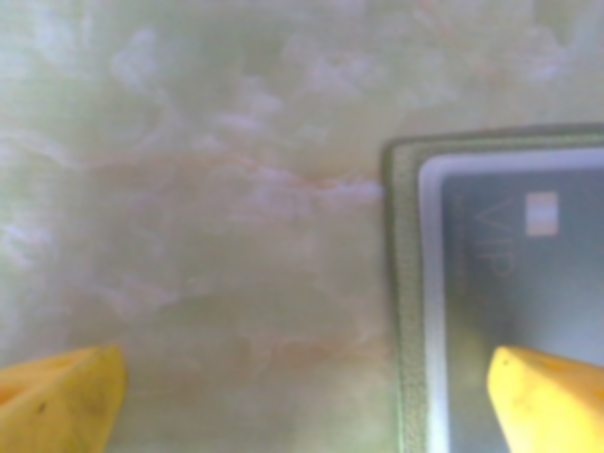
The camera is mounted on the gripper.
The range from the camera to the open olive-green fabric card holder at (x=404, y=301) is 0.100 metres.
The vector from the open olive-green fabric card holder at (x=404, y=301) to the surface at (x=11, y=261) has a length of 0.101 metres.
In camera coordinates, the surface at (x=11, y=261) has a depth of 0.092 metres.
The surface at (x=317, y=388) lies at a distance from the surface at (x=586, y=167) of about 0.096 metres.
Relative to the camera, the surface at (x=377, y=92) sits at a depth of 0.097 metres.
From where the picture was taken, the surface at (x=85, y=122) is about 0.091 metres away.
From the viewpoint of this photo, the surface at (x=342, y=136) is 0.096 metres away.
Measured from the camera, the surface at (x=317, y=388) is 0.100 metres away.
